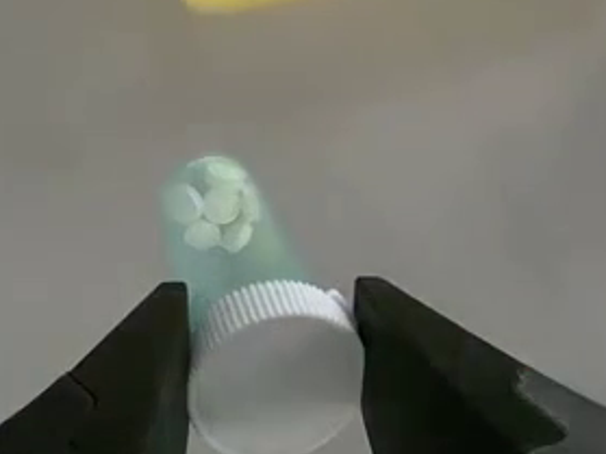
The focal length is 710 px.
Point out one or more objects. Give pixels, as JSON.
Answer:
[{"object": "clear bottle", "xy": [226, 235]}]

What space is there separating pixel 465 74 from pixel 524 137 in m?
0.032

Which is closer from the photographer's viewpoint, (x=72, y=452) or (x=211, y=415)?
(x=72, y=452)

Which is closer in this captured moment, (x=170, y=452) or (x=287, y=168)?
(x=170, y=452)

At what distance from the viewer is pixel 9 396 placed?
21.9 centimetres

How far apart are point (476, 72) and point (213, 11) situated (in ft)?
0.338

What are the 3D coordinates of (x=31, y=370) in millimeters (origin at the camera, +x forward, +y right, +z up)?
(222, -88, -46)

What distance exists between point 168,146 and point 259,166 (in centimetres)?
3.3

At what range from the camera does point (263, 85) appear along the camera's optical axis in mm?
262

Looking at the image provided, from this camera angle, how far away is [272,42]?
0.267 metres

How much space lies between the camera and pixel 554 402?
0.073m

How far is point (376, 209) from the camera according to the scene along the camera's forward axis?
256 mm

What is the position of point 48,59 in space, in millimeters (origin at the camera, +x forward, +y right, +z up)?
(250, -94, 62)

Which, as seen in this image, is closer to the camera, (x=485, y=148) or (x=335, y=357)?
(x=335, y=357)

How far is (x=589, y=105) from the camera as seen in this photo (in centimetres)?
28.2

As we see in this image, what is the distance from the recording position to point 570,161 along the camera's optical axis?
27.4cm

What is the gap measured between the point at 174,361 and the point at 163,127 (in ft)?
0.595

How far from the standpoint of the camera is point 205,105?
256 millimetres
